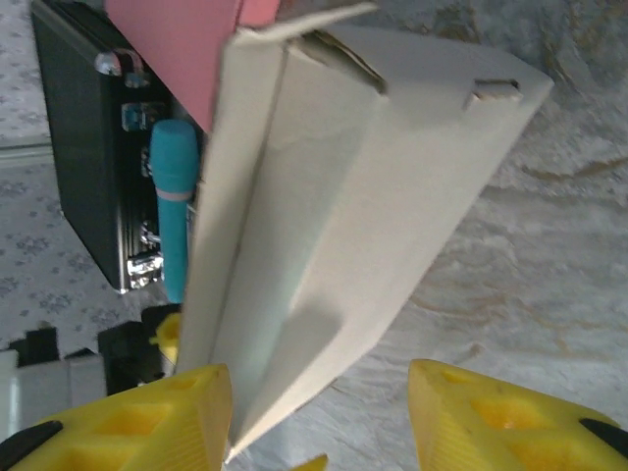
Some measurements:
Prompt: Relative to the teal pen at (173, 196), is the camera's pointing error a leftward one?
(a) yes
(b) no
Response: b

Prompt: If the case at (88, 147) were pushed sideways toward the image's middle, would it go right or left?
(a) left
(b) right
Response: b

